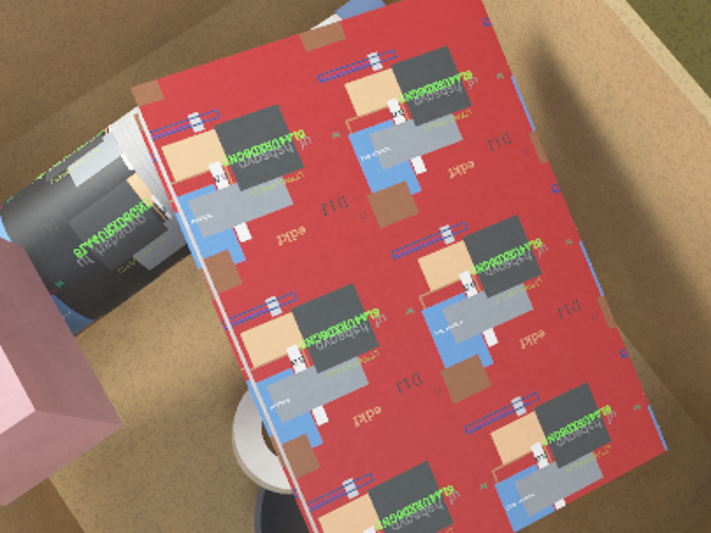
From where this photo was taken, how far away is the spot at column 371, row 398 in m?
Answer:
0.313 m
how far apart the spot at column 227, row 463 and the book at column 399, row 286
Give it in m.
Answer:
0.206 m
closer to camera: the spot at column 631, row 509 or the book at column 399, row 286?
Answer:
the book at column 399, row 286
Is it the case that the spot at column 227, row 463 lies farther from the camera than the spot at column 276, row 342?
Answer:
yes
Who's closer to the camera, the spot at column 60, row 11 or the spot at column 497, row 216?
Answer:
the spot at column 497, row 216
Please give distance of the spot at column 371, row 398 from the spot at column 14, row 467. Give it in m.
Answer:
0.117 m
